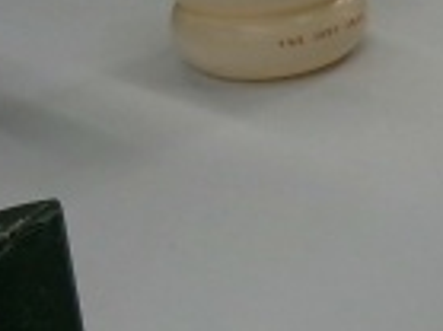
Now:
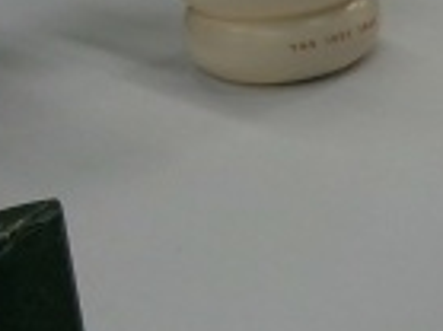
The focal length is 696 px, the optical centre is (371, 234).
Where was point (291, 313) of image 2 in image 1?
[284, 307]
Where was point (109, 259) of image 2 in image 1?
[102, 256]
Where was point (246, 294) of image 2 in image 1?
[239, 289]
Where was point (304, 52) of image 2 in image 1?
[292, 48]
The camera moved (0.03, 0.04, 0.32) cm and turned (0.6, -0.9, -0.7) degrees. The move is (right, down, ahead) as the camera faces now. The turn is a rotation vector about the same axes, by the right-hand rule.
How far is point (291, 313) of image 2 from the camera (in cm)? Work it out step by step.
Match in image 1: (284, 307)
Lens distortion: small
Without the rotation = (284, 307) rotated by (-0.6, 0.9, 0.7) degrees = (294, 313)
Shift in x = 294 - 291 = 3 px, too small to triangulate
Depth by eye ≈ 20.6 cm
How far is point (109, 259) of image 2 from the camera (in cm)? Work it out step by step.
Match in image 1: (102, 256)
Lens distortion: small
Without the rotation = (102, 256) rotated by (-0.6, 0.9, 0.7) degrees = (114, 260)
Shift in x = 114 - 109 = 5 px, too small to triangulate
Depth by eye ≈ 23.4 cm
